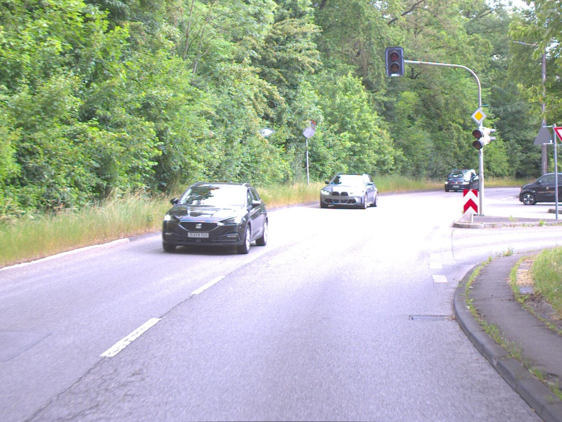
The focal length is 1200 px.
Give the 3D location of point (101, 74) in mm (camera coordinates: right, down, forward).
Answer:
(-4250, -3206, 28437)

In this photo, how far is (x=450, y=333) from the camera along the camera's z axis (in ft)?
41.7

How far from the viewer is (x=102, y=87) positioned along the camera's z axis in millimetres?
28617

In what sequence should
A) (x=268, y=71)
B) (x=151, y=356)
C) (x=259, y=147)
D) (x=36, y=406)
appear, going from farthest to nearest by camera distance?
1. (x=268, y=71)
2. (x=259, y=147)
3. (x=151, y=356)
4. (x=36, y=406)

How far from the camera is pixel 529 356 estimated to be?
10.1m

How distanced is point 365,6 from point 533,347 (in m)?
63.9

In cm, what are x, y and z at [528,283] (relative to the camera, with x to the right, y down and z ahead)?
(356, 104, 1732)

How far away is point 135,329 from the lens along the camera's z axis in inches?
494

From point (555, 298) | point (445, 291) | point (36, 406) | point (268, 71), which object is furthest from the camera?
point (268, 71)

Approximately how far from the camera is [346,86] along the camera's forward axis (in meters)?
65.7

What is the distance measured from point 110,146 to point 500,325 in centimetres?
1722

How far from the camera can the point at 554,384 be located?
8.94m

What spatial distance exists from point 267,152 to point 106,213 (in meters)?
19.8

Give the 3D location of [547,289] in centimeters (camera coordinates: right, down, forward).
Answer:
(342, 100, 1546)

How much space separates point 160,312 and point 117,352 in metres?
3.30

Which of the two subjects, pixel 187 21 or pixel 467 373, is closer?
pixel 467 373

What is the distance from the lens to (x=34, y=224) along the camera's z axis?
72.7 feet

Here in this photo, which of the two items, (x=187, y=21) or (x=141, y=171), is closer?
(x=141, y=171)

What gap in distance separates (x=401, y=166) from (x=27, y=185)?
159 ft

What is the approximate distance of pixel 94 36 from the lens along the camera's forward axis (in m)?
28.9

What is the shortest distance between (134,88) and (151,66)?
3.30 metres

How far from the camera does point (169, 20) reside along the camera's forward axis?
3381 cm

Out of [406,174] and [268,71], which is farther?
[406,174]
